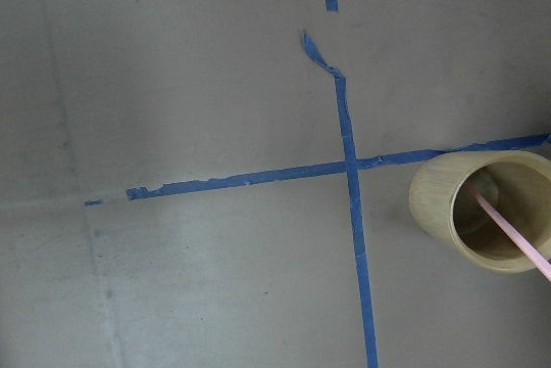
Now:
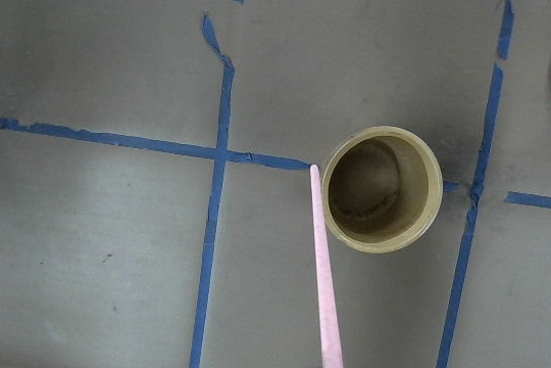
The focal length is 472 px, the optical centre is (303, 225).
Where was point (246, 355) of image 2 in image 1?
[423, 353]
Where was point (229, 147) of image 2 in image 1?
[357, 156]
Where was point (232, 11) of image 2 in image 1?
[329, 22]
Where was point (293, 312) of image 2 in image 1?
[459, 299]
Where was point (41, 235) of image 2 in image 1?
[195, 292]
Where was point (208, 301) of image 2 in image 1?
[373, 310]
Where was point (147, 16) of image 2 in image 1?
[247, 51]
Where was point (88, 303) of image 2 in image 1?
[256, 344]
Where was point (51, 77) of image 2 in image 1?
[168, 136]
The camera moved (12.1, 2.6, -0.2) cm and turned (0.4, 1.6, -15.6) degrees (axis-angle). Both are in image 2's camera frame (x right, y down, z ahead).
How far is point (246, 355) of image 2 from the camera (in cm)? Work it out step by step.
In image 1: (423, 353)
Lens distortion: small
Corrected for the turn = (423, 353) rotated by (-0.4, -1.6, 15.6) degrees = (370, 381)
Shift in x = 370 - 246 = 124 px
Pixels from centre = 370 - 303 = 67 px
Depth = (focal length * move right - pixels from centre * move ahead) / shift = (472 * 12.1 - 67 * (-0.2)) / 124 = (5711.2 - (-13.4)) / 124 = 5724.6 / 124 = 46.2 cm
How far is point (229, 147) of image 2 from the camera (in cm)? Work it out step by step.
In image 1: (357, 156)
Lens distortion: small
Corrected for the turn = (357, 156) rotated by (-0.4, -1.6, 15.6) degrees = (360, 175)
Shift in x = 360 - 229 = 131 px
Pixels from centre = 360 - 303 = 57 px
Depth = (focal length * move right - pixels from centre * move ahead) / shift = (472 * 12.1 - 57 * (-0.2)) / 131 = (5711.2 - (-11.4)) / 131 = 5722.6 / 131 = 43.7 cm
